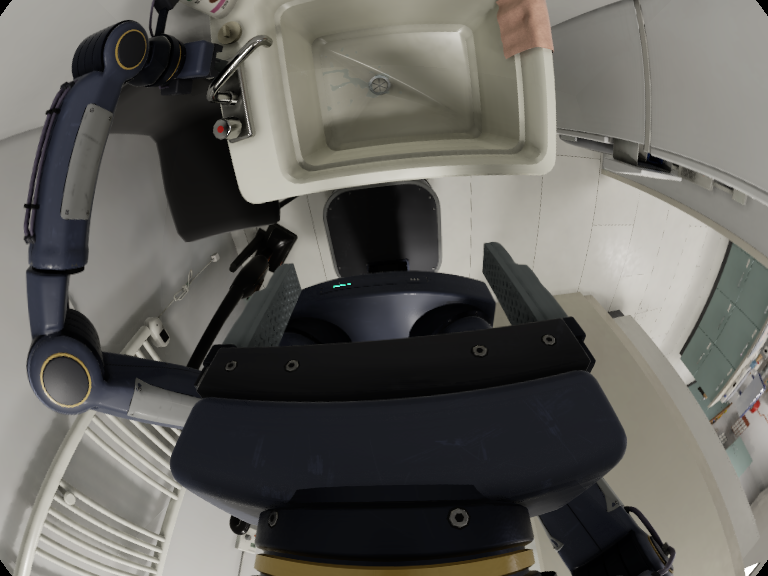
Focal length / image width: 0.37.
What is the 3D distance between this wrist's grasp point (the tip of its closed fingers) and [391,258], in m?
1.047

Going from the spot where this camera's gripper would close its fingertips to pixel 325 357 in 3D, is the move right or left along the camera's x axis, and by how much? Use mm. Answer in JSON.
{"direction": "left", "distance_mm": 19}

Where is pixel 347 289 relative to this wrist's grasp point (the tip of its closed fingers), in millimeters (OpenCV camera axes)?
(-70, 15, 358)

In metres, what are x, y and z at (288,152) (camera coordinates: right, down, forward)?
(-0.181, -0.257, 0.475)

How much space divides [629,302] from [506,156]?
209.4cm

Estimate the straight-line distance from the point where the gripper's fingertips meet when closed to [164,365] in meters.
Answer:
0.318

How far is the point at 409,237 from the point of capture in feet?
3.778

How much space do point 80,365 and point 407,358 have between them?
30.0cm

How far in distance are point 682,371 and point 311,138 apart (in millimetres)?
5112

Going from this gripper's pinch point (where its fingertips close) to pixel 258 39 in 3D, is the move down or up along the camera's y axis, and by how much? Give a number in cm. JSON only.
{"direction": "up", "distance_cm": 31.8}

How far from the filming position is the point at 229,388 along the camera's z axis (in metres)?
0.067

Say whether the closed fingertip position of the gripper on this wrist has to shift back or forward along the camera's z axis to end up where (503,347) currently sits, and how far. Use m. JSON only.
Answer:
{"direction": "back", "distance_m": 0.094}

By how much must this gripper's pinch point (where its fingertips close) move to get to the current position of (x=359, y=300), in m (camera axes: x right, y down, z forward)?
(-0.047, 0.035, 0.341)

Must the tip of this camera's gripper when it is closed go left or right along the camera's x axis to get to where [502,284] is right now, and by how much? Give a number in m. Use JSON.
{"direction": "right", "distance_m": 0.054}

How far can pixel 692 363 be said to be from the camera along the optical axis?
5.904 feet

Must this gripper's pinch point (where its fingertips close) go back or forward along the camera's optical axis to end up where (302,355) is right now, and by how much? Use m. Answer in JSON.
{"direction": "back", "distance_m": 0.087}

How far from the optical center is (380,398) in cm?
6.3

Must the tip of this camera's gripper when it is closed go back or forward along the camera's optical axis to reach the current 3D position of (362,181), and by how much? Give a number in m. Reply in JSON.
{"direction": "forward", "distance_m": 0.305}

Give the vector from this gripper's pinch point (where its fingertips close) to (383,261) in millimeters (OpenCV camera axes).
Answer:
(-5, -101, 1044)

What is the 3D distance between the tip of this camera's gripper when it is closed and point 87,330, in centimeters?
31.1
